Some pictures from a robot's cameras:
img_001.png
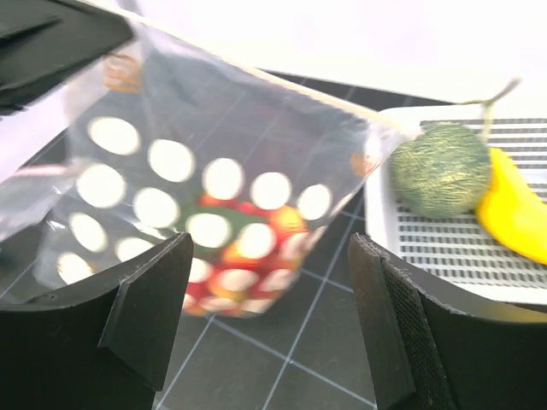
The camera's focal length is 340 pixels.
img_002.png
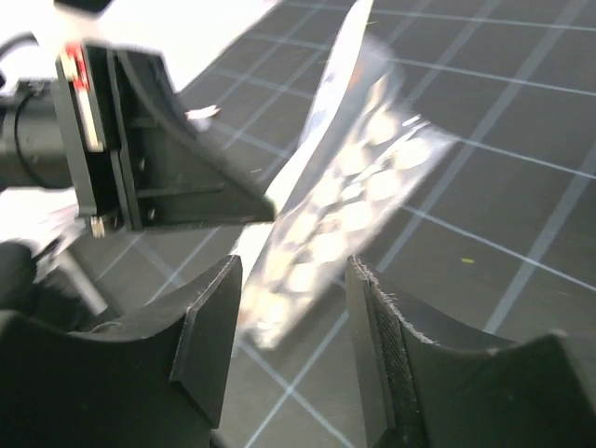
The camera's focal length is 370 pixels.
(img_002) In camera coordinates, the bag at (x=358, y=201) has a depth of 0.411 m.
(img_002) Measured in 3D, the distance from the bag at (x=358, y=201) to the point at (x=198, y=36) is 0.527 m.
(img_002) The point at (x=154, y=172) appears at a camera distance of 0.209 m.
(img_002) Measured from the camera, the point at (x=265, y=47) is 0.673 m away.
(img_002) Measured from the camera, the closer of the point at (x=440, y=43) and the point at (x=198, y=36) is the point at (x=440, y=43).
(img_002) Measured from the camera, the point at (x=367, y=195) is 0.413 m away.
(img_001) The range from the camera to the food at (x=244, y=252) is 0.273 m.
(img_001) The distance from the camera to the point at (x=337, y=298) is 0.416 m.
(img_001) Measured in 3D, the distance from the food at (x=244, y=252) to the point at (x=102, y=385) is 0.196 m.
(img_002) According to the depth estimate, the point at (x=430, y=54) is 0.508 m from the camera.
